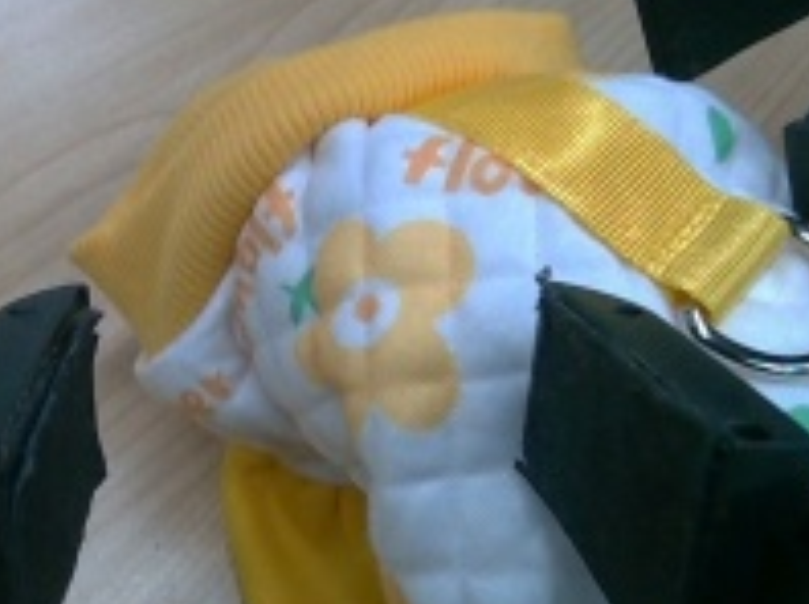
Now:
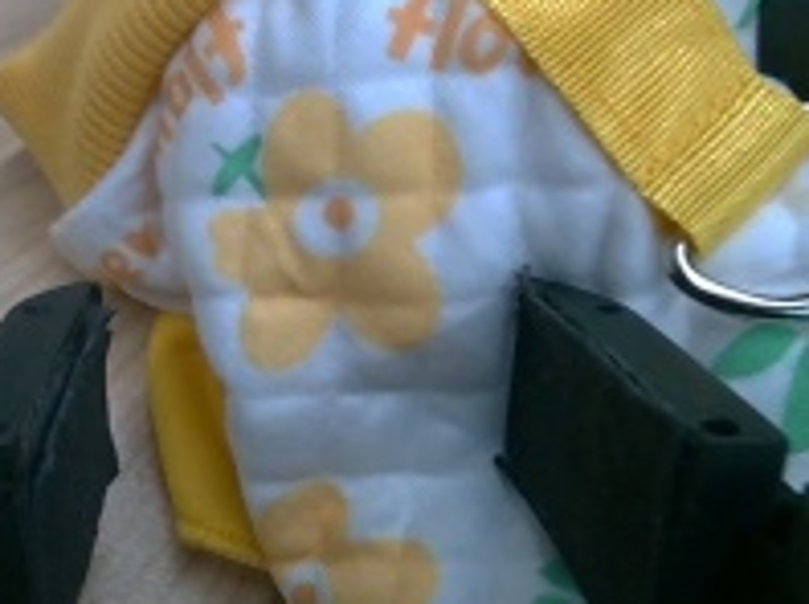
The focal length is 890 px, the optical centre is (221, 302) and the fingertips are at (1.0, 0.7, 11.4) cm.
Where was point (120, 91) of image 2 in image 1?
[200, 259]
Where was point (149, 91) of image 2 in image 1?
[225, 259]
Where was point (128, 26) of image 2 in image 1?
[204, 205]
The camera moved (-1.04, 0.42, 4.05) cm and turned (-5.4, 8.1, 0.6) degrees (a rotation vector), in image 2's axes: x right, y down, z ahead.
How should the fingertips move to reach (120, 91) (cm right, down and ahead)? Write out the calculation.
Same point in image 1: (200, 259)
Lens distortion: small
Without the rotation = (200, 259) rotated by (5.4, -8.1, -0.6) degrees = (71, 174)
Parallax in y = 174 − 91 = 83 px
Pixels from centre = 174 − 302 = -128 px
Depth = (focal length × move down − pixels from centre × move ahead) / parallax = (890 × 0.42 − (-128) × 4.05) / 83 = (373.8 − (-518.4)) / 83 = 892.2 / 83 = 10.7 cm
Right of the camera = (x − centre x) × depth / focal length = (120 − 221) × 10.7 / 890 = -1.2 cm
Down from the camera = (y − centre y) × depth / focal length = (91 − 302) × 10.7 / 890 = -2.5 cm
From the fingertips = (right, down, depth) − fingertips = (-1.2, -2.5, 10.7) − (1.0, 0.7, 11.4) = (-2.2, -3.2, -0.7) cm
Between the fingers? no
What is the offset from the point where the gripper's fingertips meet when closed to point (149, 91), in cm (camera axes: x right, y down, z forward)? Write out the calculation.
Same point in image 1: (225, 259)
Lens distortion: small
Without the rotation = (225, 259) rotated by (5.4, -8.1, -0.6) degrees = (97, 174)
Parallax in y = 174 − 91 = 83 px
Pixels from centre = 174 − 302 = -128 px
Depth = (focal length × move down − pixels from centre × move ahead) / parallax = (890 × 0.42 − (-128) × 4.05) / 83 = (373.8 − (-518.4)) / 83 = 892.2 / 83 = 10.7 cm
Right of the camera = (x − centre x) × depth / focal length = (149 − 221) × 10.7 / 890 = -0.9 cm
Down from the camera = (y − centre y) × depth / focal length = (91 − 302) × 10.7 / 890 = -2.5 cm
From the fingertips = (right, down, depth) − fingertips = (-0.9, -2.5, 10.7) − (1.0, 0.7, 11.4) = (-1.9, -3.2, -0.7) cm
Between the fingers? no
